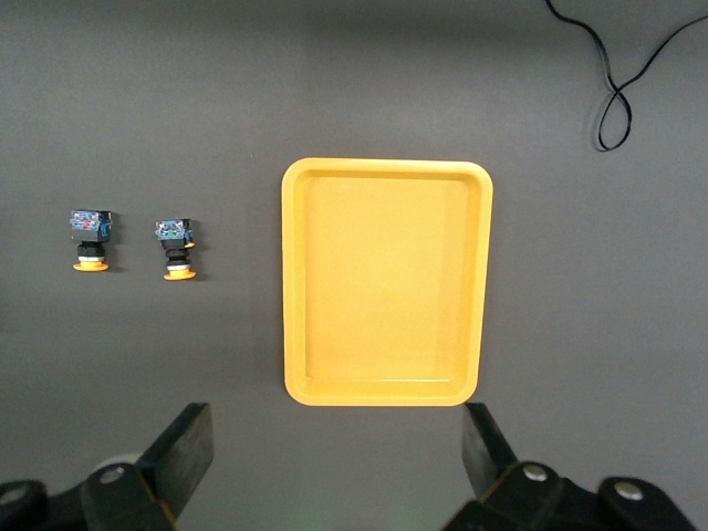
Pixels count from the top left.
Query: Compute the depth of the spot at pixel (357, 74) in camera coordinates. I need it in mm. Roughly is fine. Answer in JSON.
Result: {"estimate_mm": 536}
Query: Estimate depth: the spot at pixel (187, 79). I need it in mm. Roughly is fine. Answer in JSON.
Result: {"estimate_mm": 533}
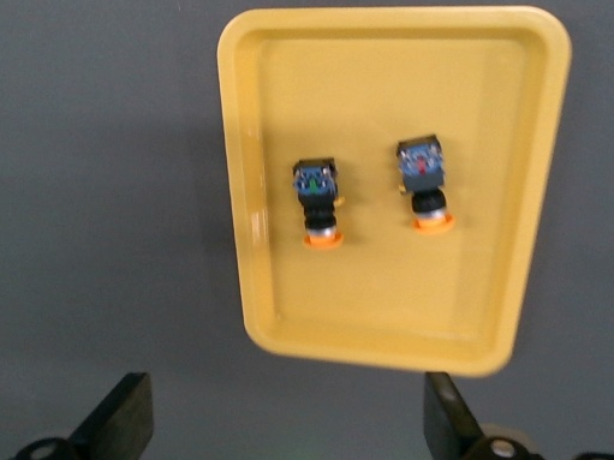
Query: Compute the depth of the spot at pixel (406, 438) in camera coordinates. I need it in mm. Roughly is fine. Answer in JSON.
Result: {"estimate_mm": 552}
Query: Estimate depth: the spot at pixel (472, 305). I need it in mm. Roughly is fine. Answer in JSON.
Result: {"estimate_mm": 457}
